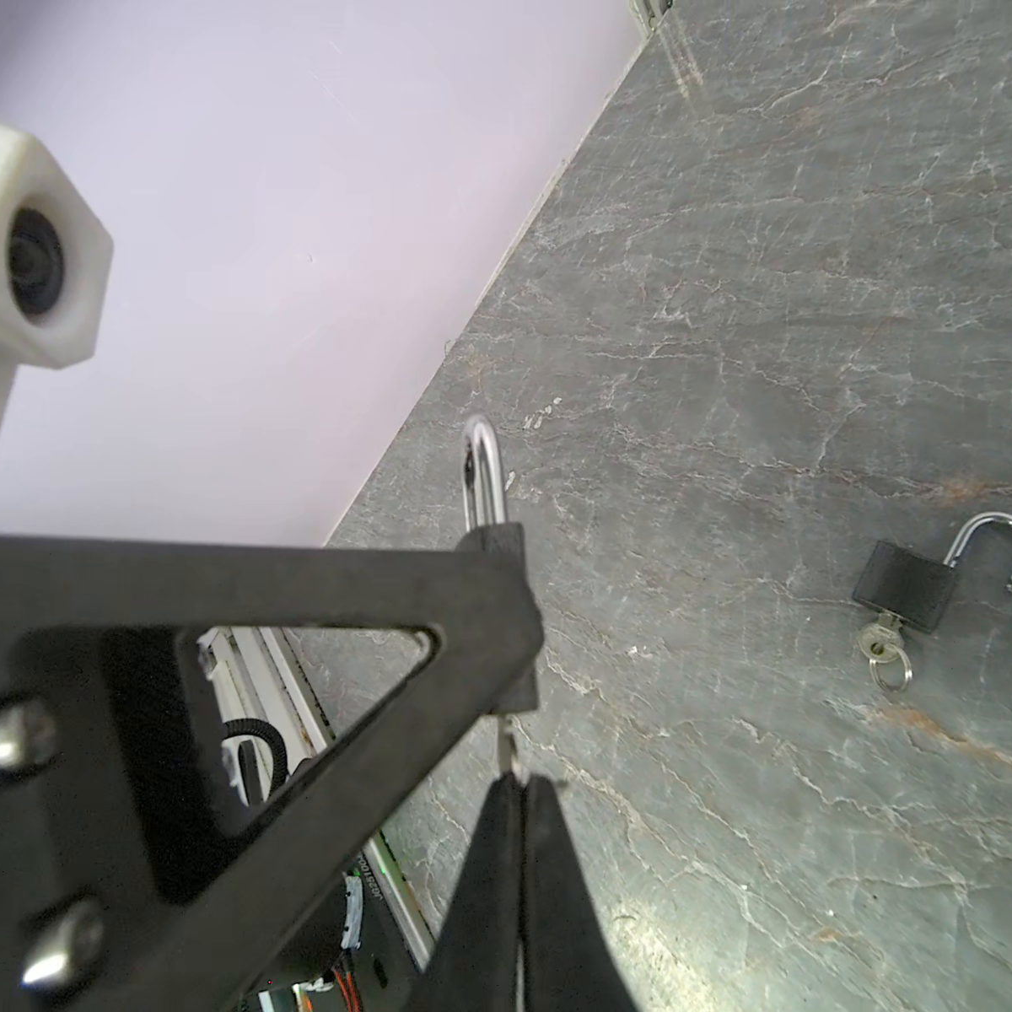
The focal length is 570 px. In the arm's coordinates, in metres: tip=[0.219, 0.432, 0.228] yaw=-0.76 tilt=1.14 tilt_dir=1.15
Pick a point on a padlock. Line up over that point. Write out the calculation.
Padlock: pixel (905, 584)
Spot straight below the gripper: (511, 811)
Error right in the image ≈ 0.065 m
Error up in the image ≈ 0.090 m
Image right, in the arm's axes = (cos(yaw), sin(yaw)) = (cos(-0.76), sin(-0.76)) = (0.725, -0.689)
Image up, in the arm's axes = (-sin(yaw), cos(yaw)) = (0.689, 0.725)
Move = error right × image right + error up × image up = 0.065 × (0.725, -0.689) + 0.090 × (0.689, 0.725) = (0.109, 0.020) m
New position = tip + move = (0.219, 0.432) + (0.109, 0.020) = (0.328, 0.452) m
Distance to move = √(0.109² + 0.020²) = 0.111 m
Lined up to begin with (within 0.02 m)? 0.111 ≥ 0.02, so no
